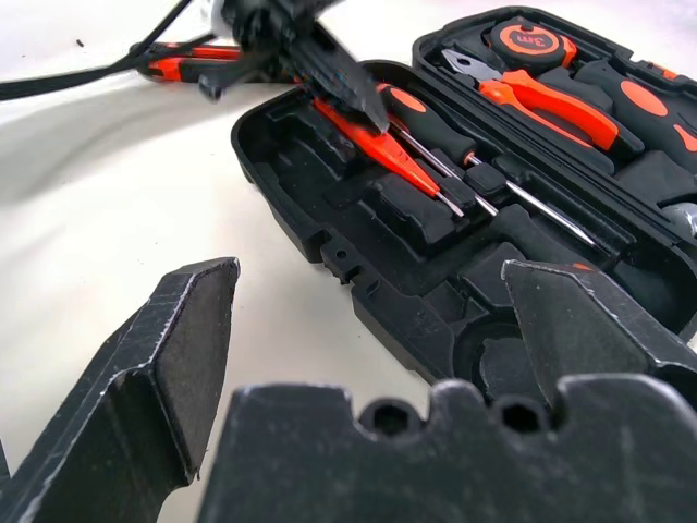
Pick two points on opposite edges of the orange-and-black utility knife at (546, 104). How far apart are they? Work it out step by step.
Real size ≈ 14.9 cm
Edge pixels: (442, 53), (642, 152)
Size in the image = √((642 - 442)² + (152 - 53)²) = 223 px
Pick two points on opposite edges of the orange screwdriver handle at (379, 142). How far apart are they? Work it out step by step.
Real size ≈ 1.8 cm
Edge pixels: (369, 155), (388, 133)
Size in the image = √((388 - 369)² + (155 - 133)²) = 29 px
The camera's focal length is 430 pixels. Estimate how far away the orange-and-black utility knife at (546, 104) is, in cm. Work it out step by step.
Depth = focal length × real size / size in the image = 430 × 14.9 / 223 = 28.7 cm
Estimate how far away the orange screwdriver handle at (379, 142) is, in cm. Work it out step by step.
Depth = focal length × real size / size in the image = 430 × 1.8 / 29 = 26.7 cm
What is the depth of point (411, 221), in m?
0.228
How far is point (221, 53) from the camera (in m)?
0.327
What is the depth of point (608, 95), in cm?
28.8
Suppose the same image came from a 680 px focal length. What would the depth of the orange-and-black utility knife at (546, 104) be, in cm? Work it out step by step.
Depth = focal length × real size / size in the image = 680 × 14.9 / 223 = 45.4 cm
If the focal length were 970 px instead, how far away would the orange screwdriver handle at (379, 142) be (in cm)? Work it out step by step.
Depth = focal length × real size / size in the image = 970 × 1.8 / 29 = 60.2 cm
